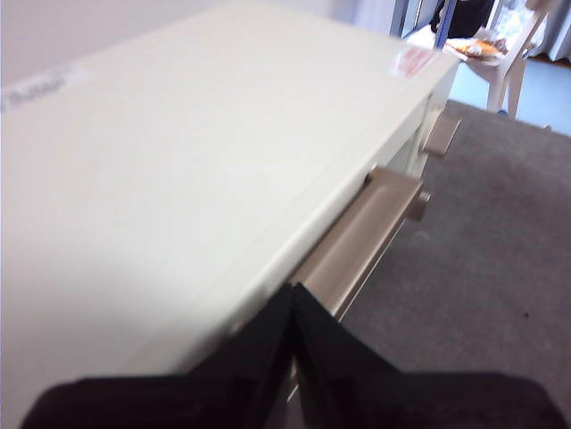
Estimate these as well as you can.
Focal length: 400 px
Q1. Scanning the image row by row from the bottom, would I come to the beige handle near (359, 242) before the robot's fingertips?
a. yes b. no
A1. b. no

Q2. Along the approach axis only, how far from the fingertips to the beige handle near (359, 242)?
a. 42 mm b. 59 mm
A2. b. 59 mm

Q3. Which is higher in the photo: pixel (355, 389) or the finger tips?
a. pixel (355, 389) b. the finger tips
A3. b. the finger tips

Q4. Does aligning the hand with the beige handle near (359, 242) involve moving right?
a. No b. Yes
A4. b. Yes

